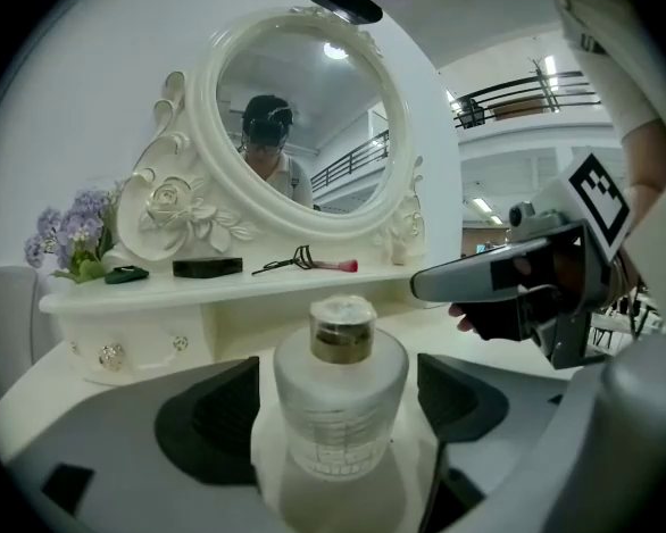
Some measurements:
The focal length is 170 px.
Compared with the eyelash curler at pixel column 307, row 260, is the black box at pixel column 206, row 267 closer to the camera? Answer: yes
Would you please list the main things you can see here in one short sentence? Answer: I can see a white vanity with an ornate mirror, purple flowers, a small black box, a pink-handled item, a frosted bottle and a handheld device with a black-and-white marker.
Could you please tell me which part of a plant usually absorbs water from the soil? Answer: The roots
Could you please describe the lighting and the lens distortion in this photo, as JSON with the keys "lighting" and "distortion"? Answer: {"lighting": "bright indoor light", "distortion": "strong wide-angle fisheye"}
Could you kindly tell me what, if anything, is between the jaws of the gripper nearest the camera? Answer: A frosted, clear-capped bottle is between the jaws, though it isn't clear whether they are touching it.
Please identify which of the surface at column 375, row 175 and the surface at column 471, row 151 is nearest the camera. Reply in plain English. Answer: Comparing how far the surface at column 375, row 175 and the surface at column 471, row 151 are from the camera, the nearer is the surface at column 471, row 151.
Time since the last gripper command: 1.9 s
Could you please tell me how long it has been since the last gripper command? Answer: It has been 1.9 s since the last gripper command.
